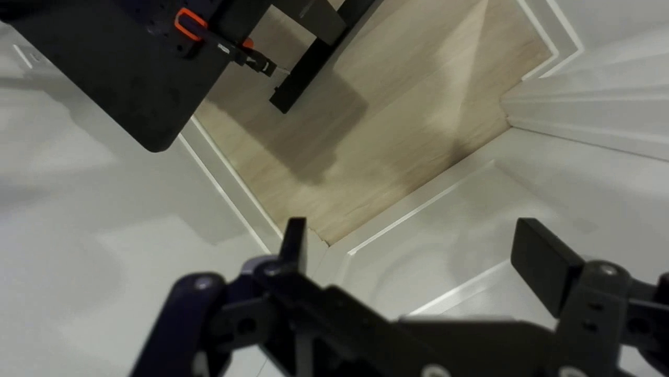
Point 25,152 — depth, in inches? 32.8
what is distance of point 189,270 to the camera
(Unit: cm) 101.9
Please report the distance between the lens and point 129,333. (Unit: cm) 75.0
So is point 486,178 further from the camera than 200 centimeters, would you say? No.
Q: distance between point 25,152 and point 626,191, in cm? 111.7
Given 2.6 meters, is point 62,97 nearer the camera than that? Yes.
